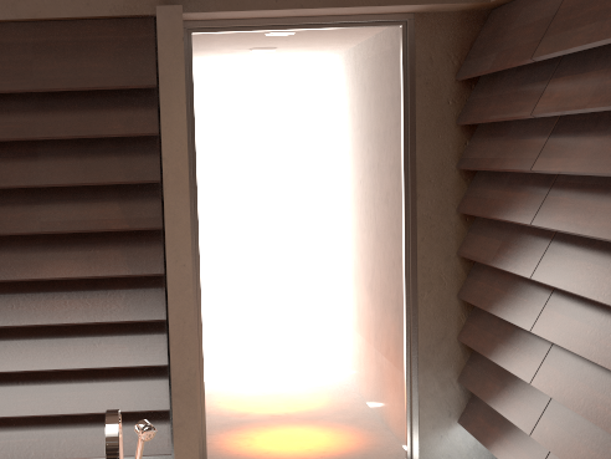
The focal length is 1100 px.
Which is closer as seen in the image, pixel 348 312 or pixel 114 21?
pixel 114 21

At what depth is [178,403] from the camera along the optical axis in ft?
14.2

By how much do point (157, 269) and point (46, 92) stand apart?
850 mm

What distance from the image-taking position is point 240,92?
15.8 feet

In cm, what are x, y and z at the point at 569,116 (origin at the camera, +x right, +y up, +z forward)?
(88, 38, 387)

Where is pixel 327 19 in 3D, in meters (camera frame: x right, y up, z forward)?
(0.09, 0.90, 4.82)

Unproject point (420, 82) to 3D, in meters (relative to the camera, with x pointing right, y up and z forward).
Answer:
(0.49, 0.63, 4.89)

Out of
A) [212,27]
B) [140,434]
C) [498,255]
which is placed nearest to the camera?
[140,434]

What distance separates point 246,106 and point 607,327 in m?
1.99

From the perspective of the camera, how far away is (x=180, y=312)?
431cm

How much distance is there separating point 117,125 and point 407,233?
1.39 meters

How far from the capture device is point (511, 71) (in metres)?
4.49

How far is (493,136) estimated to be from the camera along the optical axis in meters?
4.61

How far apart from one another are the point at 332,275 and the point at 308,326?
0.25m

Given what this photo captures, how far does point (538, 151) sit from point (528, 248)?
383mm

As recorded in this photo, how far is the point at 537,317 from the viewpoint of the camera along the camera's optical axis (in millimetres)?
4004

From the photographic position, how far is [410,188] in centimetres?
491

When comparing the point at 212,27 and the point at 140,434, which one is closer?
the point at 140,434

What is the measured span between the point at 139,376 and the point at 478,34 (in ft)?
6.77

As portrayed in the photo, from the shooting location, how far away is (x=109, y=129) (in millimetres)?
4405

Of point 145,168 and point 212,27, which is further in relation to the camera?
point 212,27

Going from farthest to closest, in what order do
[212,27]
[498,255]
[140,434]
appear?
[212,27]
[498,255]
[140,434]

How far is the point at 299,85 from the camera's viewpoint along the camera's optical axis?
15.9ft
